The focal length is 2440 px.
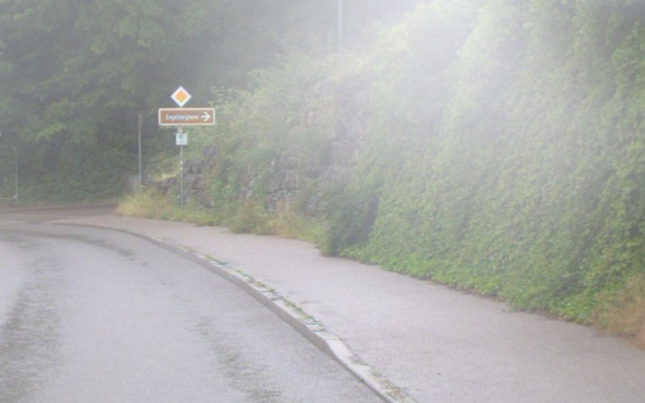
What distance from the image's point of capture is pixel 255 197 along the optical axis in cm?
5835

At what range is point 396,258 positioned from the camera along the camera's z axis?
3312 centimetres

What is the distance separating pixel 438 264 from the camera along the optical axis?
2953 cm

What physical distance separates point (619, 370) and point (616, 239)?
191 inches

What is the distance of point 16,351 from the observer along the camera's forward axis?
2025cm

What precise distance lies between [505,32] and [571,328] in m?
7.74

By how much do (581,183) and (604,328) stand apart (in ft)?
12.6

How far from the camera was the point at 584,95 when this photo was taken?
25.4m

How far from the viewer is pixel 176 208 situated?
2644 inches

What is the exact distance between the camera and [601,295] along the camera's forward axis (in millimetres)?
21476

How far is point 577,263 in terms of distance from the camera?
22796 millimetres

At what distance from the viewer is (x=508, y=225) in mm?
27226

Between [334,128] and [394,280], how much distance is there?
16991mm

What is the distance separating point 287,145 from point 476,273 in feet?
86.3

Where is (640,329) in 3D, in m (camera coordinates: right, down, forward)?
(2.54, 1.02, 19.71)

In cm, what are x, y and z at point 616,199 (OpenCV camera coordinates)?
(265, -2, 2223)

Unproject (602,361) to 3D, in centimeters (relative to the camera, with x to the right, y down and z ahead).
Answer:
(203, 115, 1783)

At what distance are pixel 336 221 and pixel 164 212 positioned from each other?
2409 cm
